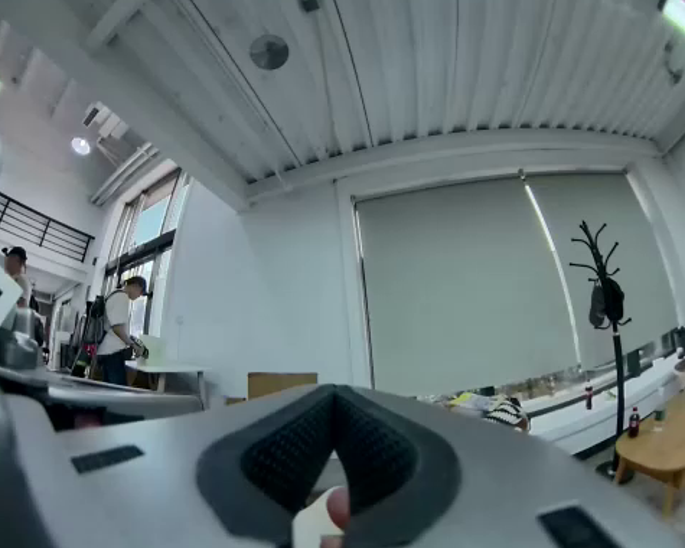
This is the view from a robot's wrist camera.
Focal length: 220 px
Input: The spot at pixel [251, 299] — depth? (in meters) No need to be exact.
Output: 1.92 meters or so.
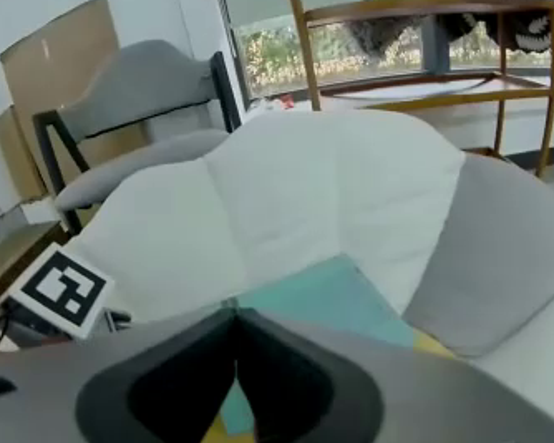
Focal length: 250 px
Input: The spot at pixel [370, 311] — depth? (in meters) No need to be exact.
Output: 0.34 meters or so.
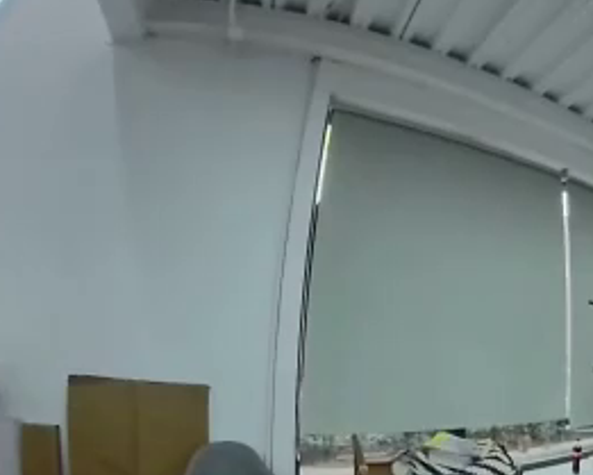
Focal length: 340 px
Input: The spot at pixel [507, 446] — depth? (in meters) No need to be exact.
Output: 1.54 meters or so.
